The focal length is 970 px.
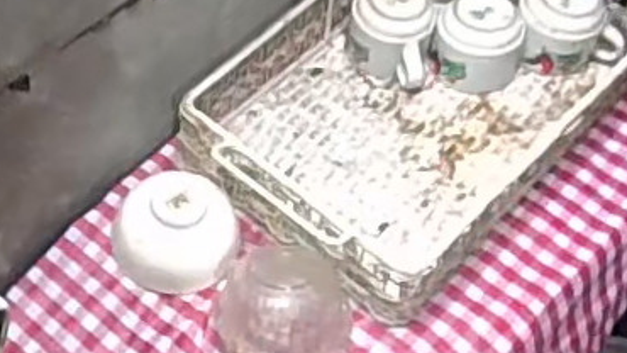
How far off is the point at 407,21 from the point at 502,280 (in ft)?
0.875

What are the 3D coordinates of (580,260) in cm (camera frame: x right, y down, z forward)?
(22.8, 7.4, 87.8)

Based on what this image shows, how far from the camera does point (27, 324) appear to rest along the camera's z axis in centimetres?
80.5

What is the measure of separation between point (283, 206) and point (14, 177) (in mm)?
219

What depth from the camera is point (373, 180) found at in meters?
0.912

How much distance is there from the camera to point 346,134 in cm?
94.1

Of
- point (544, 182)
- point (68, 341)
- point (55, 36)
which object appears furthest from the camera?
point (544, 182)

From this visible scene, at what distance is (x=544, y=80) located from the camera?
3.290 ft

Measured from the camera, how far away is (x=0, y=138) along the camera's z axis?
2.329ft

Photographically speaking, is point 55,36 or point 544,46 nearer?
point 55,36

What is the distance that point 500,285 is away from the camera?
85.6cm

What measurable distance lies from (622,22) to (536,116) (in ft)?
0.462

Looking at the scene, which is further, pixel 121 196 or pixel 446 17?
pixel 446 17

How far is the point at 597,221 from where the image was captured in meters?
0.910

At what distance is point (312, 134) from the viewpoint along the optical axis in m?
0.937

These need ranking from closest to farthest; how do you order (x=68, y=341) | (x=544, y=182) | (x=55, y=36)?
(x=55, y=36), (x=68, y=341), (x=544, y=182)

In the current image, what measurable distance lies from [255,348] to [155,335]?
0.318ft

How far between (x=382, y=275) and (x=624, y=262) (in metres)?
0.267

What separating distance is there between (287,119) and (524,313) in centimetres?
28.2

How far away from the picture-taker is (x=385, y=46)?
963mm

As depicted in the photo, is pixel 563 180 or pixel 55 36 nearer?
pixel 55 36

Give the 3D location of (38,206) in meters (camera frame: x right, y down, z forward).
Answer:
(-0.235, 0.025, 0.810)

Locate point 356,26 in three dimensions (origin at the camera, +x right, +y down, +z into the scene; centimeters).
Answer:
(4.0, -14.5, 96.9)
